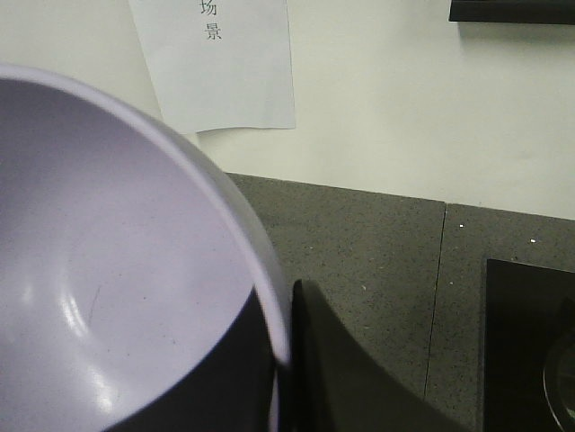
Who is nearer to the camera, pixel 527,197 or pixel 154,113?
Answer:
Pixel 527,197.
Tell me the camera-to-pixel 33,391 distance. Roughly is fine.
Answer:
15 centimetres.
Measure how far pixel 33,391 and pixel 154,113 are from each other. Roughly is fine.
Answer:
67 centimetres.
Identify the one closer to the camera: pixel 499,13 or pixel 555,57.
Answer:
Pixel 499,13.
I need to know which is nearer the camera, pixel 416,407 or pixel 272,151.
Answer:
Pixel 416,407.
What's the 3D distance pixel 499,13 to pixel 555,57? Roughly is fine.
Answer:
12 centimetres.
